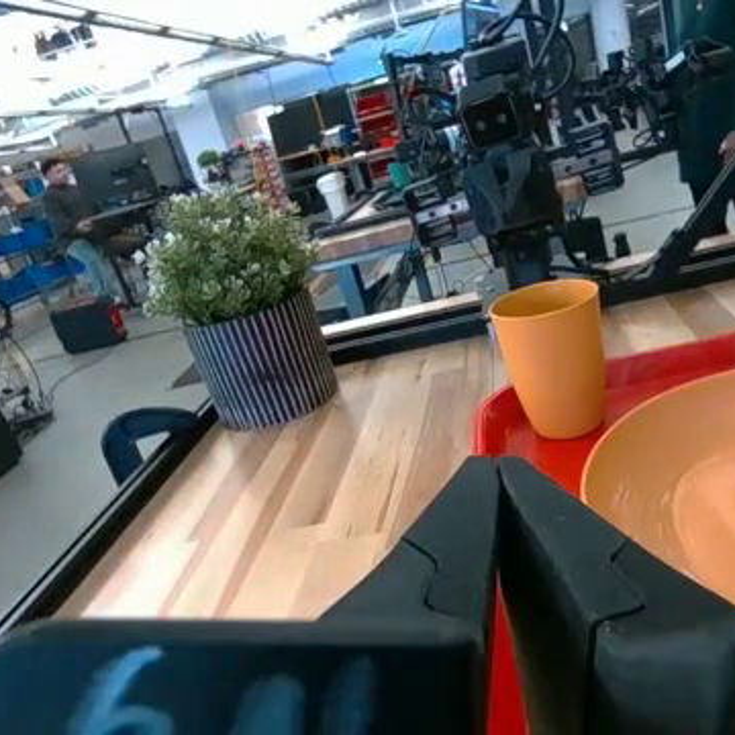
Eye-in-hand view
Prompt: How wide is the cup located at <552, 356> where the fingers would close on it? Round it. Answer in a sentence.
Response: Side to side, the width of the cup located at <552, 356> is about 7 cm.

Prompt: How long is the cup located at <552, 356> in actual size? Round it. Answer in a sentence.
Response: The real-world length of the cup located at <552, 356> comes to approximately 12 cm.

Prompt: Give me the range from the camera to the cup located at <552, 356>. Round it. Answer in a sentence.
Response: Judging by eye, the cup located at <552, 356> is 45 cm from the camera.

